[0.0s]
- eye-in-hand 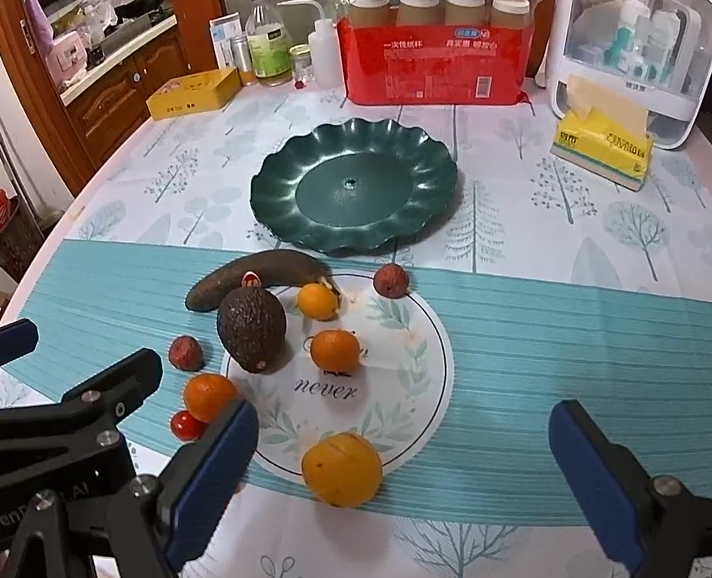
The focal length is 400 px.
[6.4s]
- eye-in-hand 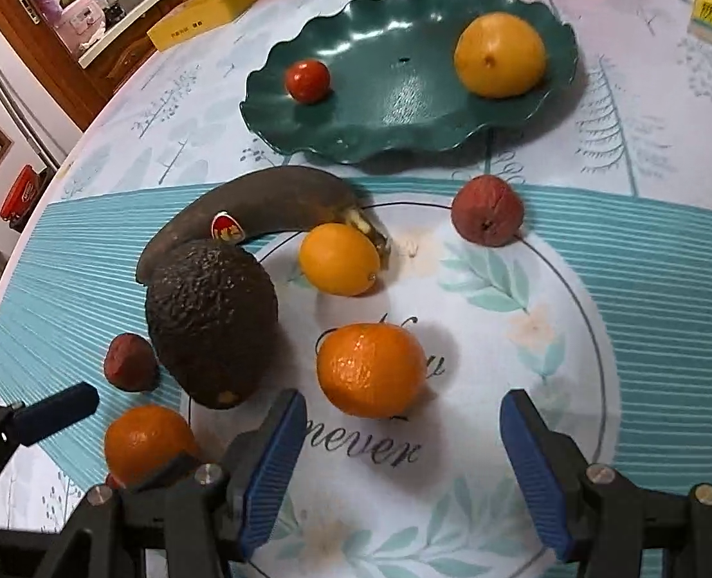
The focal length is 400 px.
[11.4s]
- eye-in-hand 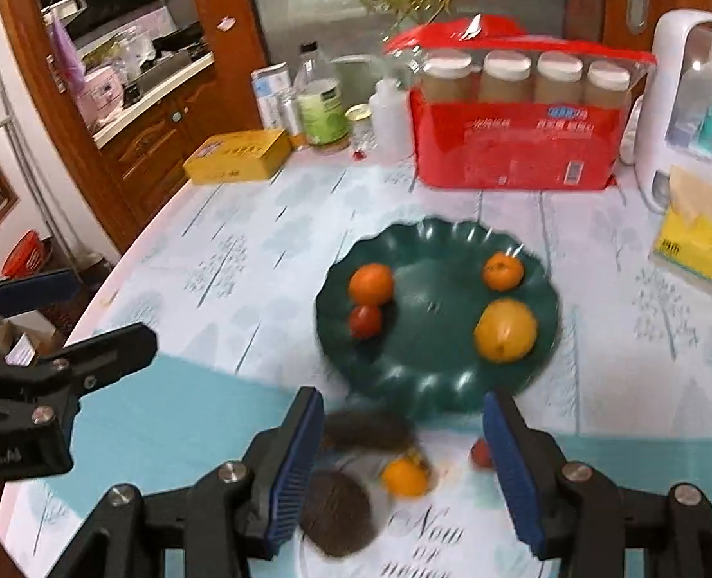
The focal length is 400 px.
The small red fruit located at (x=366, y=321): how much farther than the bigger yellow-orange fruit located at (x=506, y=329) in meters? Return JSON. {"estimate_m": 0.060}
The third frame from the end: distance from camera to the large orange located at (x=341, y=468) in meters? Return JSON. {"estimate_m": 0.234}
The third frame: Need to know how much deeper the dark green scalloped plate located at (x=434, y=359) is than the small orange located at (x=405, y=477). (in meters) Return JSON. {"estimate_m": 0.086}
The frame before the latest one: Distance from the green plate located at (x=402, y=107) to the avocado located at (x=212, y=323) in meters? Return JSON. {"estimate_m": 0.177}
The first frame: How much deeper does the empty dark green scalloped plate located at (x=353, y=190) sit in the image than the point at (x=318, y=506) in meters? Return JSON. {"estimate_m": 0.191}
